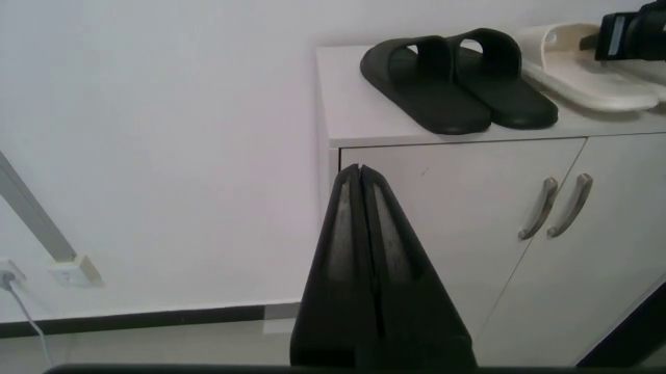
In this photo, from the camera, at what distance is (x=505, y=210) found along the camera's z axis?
0.35 m

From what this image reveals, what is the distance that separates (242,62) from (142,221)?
1.222 feet

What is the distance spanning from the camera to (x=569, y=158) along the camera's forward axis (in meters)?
0.32

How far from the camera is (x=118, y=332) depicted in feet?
2.76

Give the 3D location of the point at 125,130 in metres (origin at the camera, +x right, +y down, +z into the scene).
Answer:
(-0.322, -0.094, 0.534)

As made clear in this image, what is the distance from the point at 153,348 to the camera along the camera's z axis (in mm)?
821

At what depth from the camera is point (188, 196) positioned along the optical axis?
0.62m

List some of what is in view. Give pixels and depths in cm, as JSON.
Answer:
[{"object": "black slippers", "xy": [458, 68], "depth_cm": 36.2}, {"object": "cabinet", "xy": [416, 192], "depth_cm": 32.1}]

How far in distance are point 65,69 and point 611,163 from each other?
0.68 m

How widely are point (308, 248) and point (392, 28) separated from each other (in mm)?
455

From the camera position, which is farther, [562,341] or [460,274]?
[562,341]

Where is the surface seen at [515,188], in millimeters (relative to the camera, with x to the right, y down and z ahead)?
(184, -2, 335)

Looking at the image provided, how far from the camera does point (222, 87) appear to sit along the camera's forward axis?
1.672ft

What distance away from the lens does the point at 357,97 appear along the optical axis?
0.34 m

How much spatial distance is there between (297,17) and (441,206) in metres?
0.32

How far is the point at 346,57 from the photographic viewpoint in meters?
0.43

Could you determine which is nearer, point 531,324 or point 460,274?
point 460,274

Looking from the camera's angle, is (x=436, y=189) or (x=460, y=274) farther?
(x=460, y=274)
